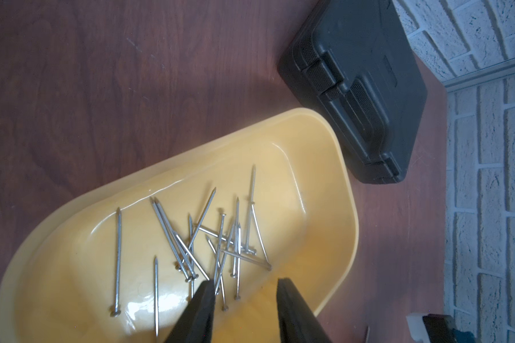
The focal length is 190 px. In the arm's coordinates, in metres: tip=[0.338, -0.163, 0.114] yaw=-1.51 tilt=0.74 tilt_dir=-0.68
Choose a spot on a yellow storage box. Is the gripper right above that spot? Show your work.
Yellow storage box: at (318, 237)
Where the gripper would land: (192, 241)
Gap right in the picture ≈ 0.140 m
Gap up in the picture ≈ -0.010 m (measured parallel to the ground, though from here the point appears above the landing spot)
Picture right, in the arm's axes = (cos(yaw), sin(yaw)) = (cos(-1.51), sin(-1.51)) = (0.061, -0.998)
Picture up, in the arm's axes = (-sin(yaw), cos(yaw)) = (0.998, 0.061)
Move = gap right × picture right + gap up × picture up = 0.140 × (0.061, -0.998) + (-0.010) × (0.998, 0.061) = (-0.001, -0.140) m
Goal = tip + move = (0.338, -0.163) + (-0.001, -0.140) = (0.337, -0.303) m
Length of the move = √((-0.001)² + (-0.140)²) = 0.140 m
Lined up (within 0.02 m)? 0.140 ≥ 0.02, so no
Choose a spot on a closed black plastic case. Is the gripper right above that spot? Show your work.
Closed black plastic case: at (360, 89)
Where the gripper would land: (192, 241)
Gap right in the picture ≈ 0.179 m
Gap up in the picture ≈ 0.153 m
Picture right, in the arm's axes = (cos(yaw), sin(yaw)) = (cos(-1.51), sin(-1.51)) = (0.061, -0.998)
Picture up, in the arm's axes = (-sin(yaw), cos(yaw)) = (0.998, 0.061)
Move = gap right × picture right + gap up × picture up = 0.179 × (0.061, -0.998) + 0.153 × (0.998, 0.061) = (0.164, -0.169) m
Goal = tip + move = (0.338, -0.163) + (0.164, -0.169) = (0.502, -0.332) m
Length of the move = √(0.164² + (-0.169)²) = 0.235 m
Lined up (within 0.02 m)? 0.235 ≥ 0.02, so no
